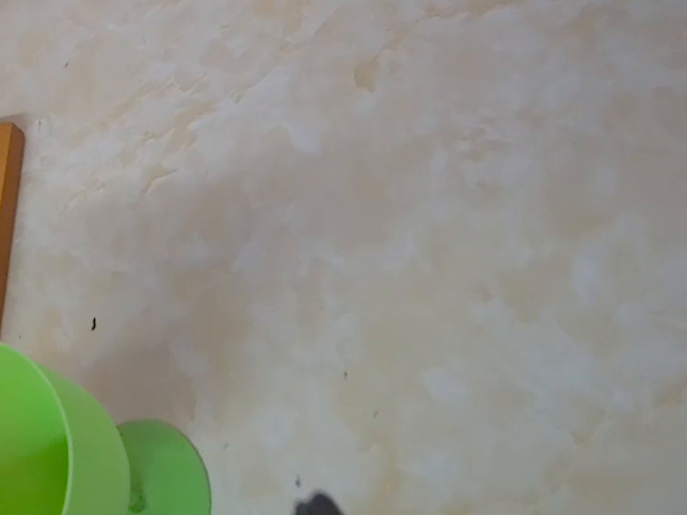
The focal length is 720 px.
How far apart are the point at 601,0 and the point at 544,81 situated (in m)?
0.06

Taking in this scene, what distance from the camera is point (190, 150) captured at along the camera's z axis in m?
0.44

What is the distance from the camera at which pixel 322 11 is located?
1.506 ft

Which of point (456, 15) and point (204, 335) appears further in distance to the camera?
point (456, 15)

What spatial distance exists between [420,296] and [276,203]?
9.0 centimetres

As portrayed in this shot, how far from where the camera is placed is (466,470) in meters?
0.38

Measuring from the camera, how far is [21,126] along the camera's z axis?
46.5 centimetres

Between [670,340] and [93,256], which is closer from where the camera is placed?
[670,340]

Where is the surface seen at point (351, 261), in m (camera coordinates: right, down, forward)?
(0.001, 0.001, 0.409)

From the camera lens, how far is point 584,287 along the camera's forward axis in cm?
39.5

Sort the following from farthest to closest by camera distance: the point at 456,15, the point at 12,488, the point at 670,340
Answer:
1. the point at 456,15
2. the point at 670,340
3. the point at 12,488

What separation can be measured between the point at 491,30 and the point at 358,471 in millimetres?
238

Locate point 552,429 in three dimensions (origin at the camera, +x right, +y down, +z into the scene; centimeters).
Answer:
(8.4, 6.7, 37.8)

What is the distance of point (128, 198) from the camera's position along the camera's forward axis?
43.7 cm

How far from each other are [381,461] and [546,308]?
0.339 ft

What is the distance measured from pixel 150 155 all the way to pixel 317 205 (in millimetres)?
111

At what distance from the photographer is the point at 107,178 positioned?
44.4 cm

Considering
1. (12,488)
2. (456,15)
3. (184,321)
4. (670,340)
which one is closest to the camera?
(12,488)

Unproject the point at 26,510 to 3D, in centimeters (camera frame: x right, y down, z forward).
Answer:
(-12.7, 9.7, 28.4)

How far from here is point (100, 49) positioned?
1.561 feet

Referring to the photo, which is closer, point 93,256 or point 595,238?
point 595,238

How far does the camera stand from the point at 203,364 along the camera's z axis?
1.319 feet

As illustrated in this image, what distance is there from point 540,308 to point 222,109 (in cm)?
20.0
